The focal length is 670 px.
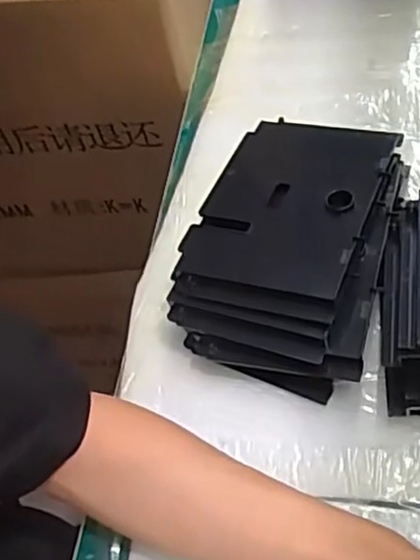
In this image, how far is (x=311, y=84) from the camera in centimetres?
62.2

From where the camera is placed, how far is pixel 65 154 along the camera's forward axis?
2.555ft

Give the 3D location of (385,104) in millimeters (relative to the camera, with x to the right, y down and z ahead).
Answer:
(161, -161, 591)

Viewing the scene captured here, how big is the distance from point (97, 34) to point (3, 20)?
87 millimetres

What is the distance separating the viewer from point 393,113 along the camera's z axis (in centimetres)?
58.7

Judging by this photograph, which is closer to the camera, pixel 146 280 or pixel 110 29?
pixel 146 280

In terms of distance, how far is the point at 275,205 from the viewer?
0.484 metres

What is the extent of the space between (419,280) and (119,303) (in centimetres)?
65.9

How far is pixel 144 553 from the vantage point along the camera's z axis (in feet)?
1.408

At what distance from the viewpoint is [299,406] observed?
454mm

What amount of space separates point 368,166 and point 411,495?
231 millimetres

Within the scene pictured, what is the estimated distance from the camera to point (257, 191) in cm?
50.1

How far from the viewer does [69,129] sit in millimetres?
741

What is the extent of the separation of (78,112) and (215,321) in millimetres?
361

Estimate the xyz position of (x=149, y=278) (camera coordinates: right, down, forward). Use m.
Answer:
(-0.046, -0.002, 0.549)

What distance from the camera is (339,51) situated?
642mm

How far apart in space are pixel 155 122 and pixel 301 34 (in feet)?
0.581

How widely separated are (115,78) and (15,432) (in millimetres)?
414

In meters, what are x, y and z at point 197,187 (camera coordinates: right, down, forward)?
(-0.008, -0.079, 0.577)
